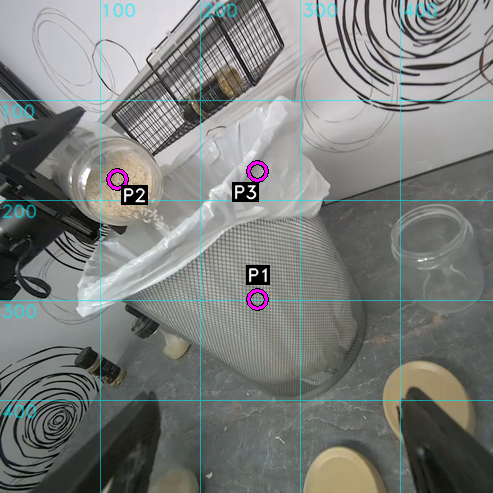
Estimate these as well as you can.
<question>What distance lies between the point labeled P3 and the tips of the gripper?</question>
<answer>17.2 cm</answer>
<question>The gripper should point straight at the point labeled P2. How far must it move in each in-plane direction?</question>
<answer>16.8 cm to the left; 1.9 cm up</answer>
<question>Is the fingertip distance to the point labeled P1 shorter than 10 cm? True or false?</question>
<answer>false</answer>
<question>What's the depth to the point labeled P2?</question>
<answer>27.8 cm</answer>
